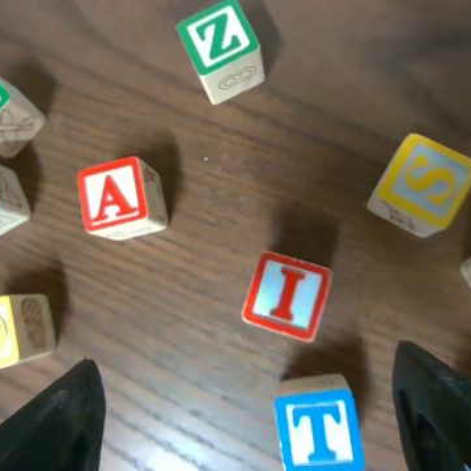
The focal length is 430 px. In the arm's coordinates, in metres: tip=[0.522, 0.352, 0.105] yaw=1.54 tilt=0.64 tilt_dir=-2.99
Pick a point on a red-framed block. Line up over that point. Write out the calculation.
Red-framed block: pixel (289, 285)
Where the gripper would land: (267, 353)
Offset right in the image ≈ 0.011 m
Offset up in the image ≈ 0.028 m
Image right, in the arm's axes = (cos(yaw), sin(yaw)) = (cos(1.54), sin(1.54)) = (0.031, 1.000)
Image up, in the arm's axes = (-sin(yaw), cos(yaw)) = (-1.000, 0.031)
Move = offset right × image right + offset up × image up = 0.011 × (0.031, 1.000) + 0.028 × (-1.000, 0.031) = (-0.028, 0.012) m
Goal = tip + move = (0.522, 0.352) + (-0.028, 0.012) = (0.494, 0.364) m
Length of the move = √((-0.028)² + 0.012²) = 0.030 m
Lined up before moving (within 0.02 m)? 0.030 ≥ 0.02, so no
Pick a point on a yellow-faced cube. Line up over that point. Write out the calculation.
Yellow-faced cube: pixel (1, 327)
Where the gripper would land: (267, 353)
Offset right in the image ≈ -0.113 m
Offset up in the image ≈ 0.011 m
Image right, in the arm's axes = (cos(yaw), sin(yaw)) = (cos(1.54), sin(1.54)) = (0.031, 1.000)
Image up, in the arm's axes = (-sin(yaw), cos(yaw)) = (-1.000, 0.031)
Move = offset right × image right + offset up × image up = -0.113 × (0.031, 1.000) + 0.011 × (-1.000, 0.031) = (-0.015, -0.113) m
Goal = tip + move = (0.522, 0.352) + (-0.015, -0.113) = (0.507, 0.239) m
Length of the move = √((-0.015)² + (-0.113)²) = 0.114 m
Lined up before moving (within 0.02 m)? 0.114 ≥ 0.02, so no
